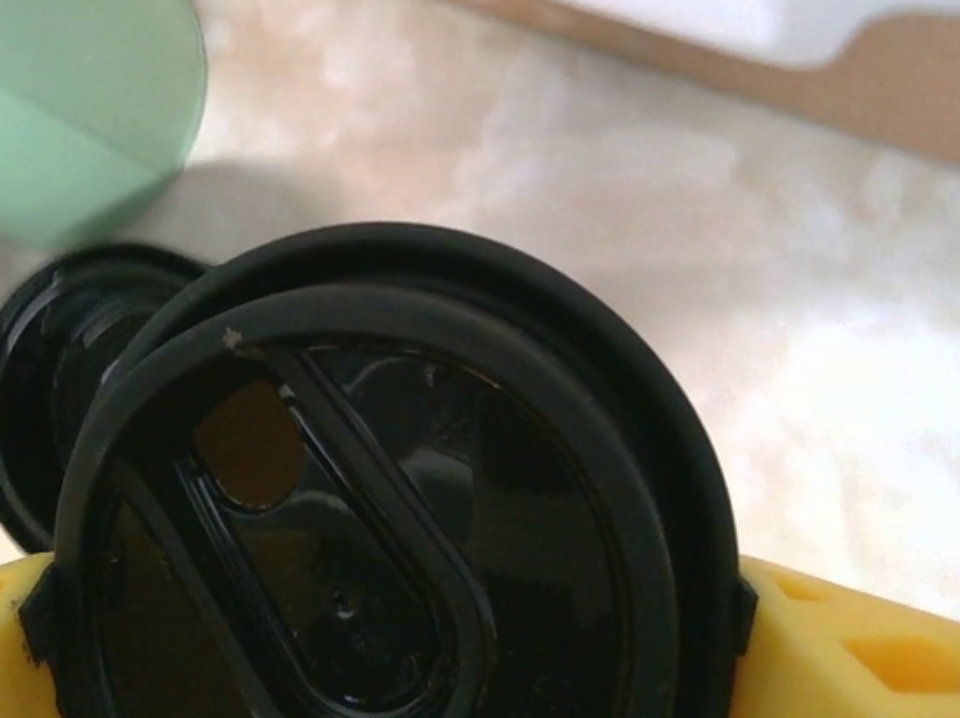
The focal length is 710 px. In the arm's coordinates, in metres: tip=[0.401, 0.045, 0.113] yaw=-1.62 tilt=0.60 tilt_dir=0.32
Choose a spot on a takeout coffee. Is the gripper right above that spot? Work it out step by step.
Takeout coffee: pixel (386, 504)
Spot straight below the gripper: (390, 597)
Offset right in the picture ~ 0.003 m
Offset up in the picture ~ 0.014 m
Picture right, in the arm's axes = (cos(yaw), sin(yaw)) = (cos(-1.62), sin(-1.62)) = (-0.049, -0.999)
Picture up, in the arm's axes = (-sin(yaw), cos(yaw)) = (0.999, -0.049)
Move = offset right * picture right + offset up * picture up = 0.003 * (-0.049, -0.999) + 0.014 * (0.999, -0.049) = (0.014, -0.004) m
New position = tip + move = (0.401, 0.045) + (0.014, -0.004) = (0.415, 0.041) m
Distance to move = sqrt(0.014**2 + (-0.004)**2) = 0.015 m
Lined up (within 0.02 m)? 0.015 < 0.02, so yes
